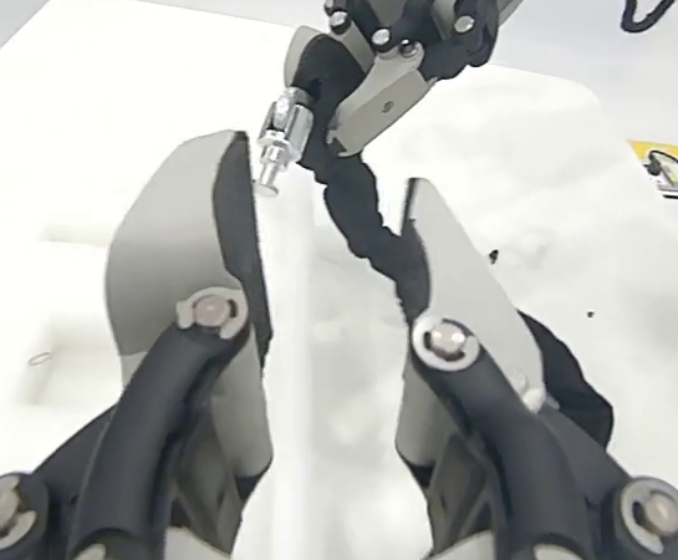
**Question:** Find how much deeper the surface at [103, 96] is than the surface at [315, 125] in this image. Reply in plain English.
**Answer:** With the surface at [315, 125] set to zero depth, the surface at [103, 96] sits at 0.222 meters.

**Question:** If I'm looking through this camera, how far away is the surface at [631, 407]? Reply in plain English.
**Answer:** The surface at [631, 407] has a depth from the camera of 0.356 meters.

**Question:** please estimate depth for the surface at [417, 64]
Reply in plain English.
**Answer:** Measured from the camera, the surface at [417, 64] is 0.231 meters away.

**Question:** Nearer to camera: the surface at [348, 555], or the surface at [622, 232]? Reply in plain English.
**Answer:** In this photo, of the surface at [348, 555] and the surface at [622, 232], the one closer to the camera is the surface at [348, 555].

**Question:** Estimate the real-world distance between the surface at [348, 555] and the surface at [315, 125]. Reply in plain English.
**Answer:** Taking depth into account, the surface at [348, 555] and the surface at [315, 125] are 0.178 meters apart.

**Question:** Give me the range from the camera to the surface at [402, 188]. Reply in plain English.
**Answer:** Looking through the camera, the surface at [402, 188] is about 0.463 meters away.

